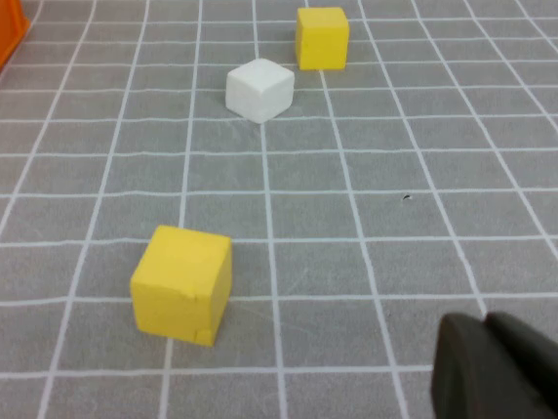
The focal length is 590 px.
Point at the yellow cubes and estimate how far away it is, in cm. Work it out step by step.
Position in the image: (181, 283)
Edges: (169, 337), (192, 231)
Span in pixels = sqrt((192 - 169)**2 + (337 - 231)**2) = 108 px
Real span ~ 4.7 cm
Depth = focal length * real span / span in pixels = 590 * 4.7 / 108 = 25.7 cm
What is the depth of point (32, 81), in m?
0.43
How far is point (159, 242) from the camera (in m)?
0.26
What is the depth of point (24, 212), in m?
0.33
